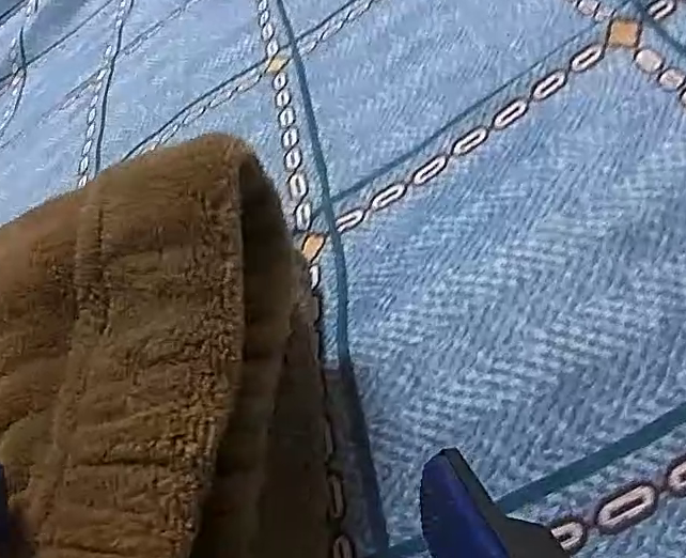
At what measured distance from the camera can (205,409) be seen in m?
0.116

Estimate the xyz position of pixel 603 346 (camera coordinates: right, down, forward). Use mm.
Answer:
(63, 15, 149)

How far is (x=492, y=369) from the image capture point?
16.4 centimetres

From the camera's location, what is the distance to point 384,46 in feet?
0.888

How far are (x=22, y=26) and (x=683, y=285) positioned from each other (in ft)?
2.079

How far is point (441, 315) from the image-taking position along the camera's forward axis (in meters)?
0.183

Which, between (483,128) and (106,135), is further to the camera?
(106,135)

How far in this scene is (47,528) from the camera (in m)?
0.103

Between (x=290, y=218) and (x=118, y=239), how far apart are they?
10.6cm

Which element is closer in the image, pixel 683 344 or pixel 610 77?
pixel 683 344

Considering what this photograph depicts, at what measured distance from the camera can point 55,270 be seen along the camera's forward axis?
0.465ft

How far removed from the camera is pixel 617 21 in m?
0.205

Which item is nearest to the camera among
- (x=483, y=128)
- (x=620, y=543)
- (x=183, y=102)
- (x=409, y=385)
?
(x=620, y=543)

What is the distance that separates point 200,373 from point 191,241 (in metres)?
0.031

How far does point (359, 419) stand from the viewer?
6.96 inches

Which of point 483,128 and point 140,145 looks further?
point 140,145

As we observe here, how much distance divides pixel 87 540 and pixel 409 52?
222mm

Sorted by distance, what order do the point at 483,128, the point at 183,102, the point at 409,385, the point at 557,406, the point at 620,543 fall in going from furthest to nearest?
1. the point at 183,102
2. the point at 483,128
3. the point at 409,385
4. the point at 557,406
5. the point at 620,543

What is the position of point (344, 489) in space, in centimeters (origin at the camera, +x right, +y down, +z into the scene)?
(0.2, 5.4, 16.6)

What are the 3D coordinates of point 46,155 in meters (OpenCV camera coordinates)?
(-0.188, -0.081, 0.390)

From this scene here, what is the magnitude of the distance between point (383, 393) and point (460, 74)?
0.413 ft

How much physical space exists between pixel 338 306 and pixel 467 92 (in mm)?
91

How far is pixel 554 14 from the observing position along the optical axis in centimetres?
22.6
